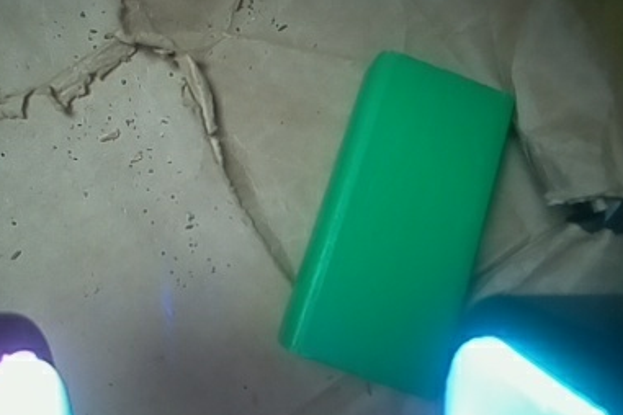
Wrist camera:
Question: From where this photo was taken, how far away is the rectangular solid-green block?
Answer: Seen from the camera, the rectangular solid-green block lies at a depth of 11.3 cm.

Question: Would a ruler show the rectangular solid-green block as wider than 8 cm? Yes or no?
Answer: No.

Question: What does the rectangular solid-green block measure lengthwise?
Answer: Tip to tip, the rectangular solid-green block measures about 6.8 cm.

